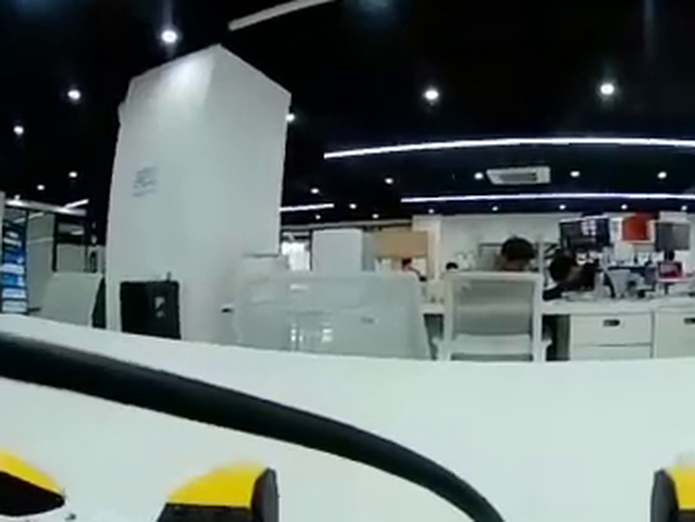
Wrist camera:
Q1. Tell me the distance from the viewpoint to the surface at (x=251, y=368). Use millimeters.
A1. 660

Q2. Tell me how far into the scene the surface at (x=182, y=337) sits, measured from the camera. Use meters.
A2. 2.521

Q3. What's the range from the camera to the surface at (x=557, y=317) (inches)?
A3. 74.5

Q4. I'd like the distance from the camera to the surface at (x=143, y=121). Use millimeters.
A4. 2790

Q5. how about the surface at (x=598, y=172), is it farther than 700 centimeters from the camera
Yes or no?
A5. No.

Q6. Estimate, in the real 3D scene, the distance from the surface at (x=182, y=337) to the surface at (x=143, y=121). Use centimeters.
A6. 154.5

